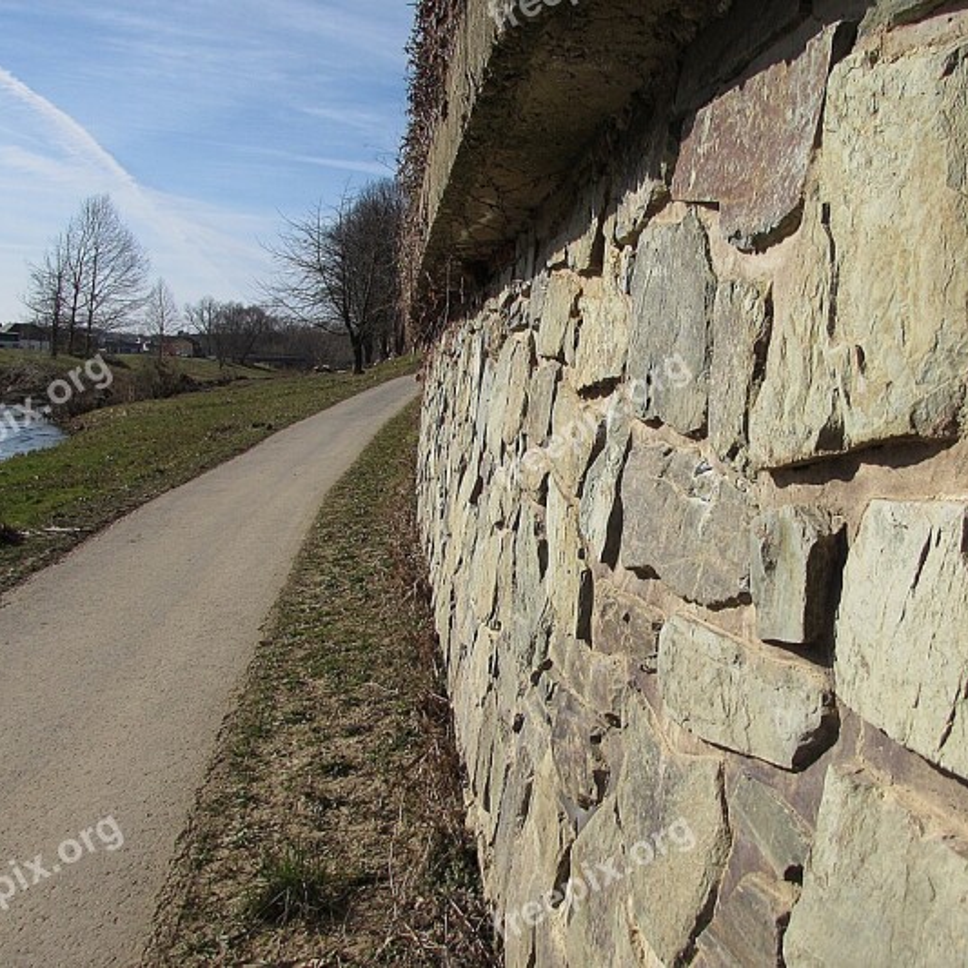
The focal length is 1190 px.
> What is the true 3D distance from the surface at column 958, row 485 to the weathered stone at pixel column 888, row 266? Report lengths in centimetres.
22.7
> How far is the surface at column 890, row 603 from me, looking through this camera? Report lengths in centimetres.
115.4
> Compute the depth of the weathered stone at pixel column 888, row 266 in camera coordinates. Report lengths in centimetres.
116.9
